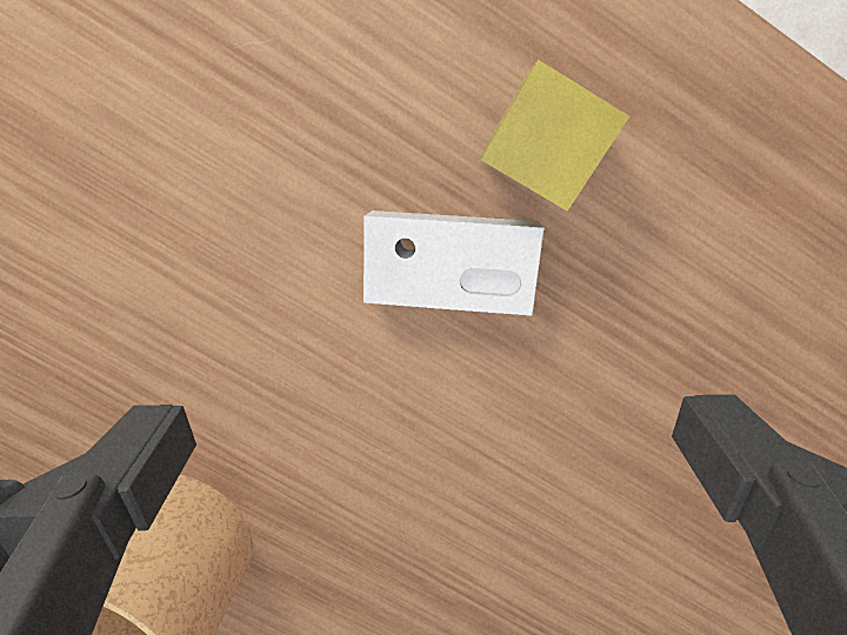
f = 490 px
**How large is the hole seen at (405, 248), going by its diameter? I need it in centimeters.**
approx. 1.1 centimeters

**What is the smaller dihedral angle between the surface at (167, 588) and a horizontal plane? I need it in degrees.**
approx. 90°

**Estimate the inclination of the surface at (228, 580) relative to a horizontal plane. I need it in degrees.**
approx. 89°

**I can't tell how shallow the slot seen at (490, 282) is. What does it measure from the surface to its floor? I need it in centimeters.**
approx. 0.5 centimeters

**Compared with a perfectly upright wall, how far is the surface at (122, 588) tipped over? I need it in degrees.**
approx. 0°

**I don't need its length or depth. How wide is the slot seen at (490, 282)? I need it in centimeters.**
approx. 1.4 centimeters

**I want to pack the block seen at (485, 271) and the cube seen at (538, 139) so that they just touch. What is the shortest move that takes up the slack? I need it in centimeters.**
approx. 1.2 centimeters

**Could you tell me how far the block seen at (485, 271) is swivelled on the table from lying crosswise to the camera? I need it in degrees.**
approx. 3°

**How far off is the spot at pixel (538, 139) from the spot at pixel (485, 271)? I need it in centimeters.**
approx. 7.2 centimeters

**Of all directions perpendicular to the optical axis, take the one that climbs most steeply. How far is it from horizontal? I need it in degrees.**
approx. 20°

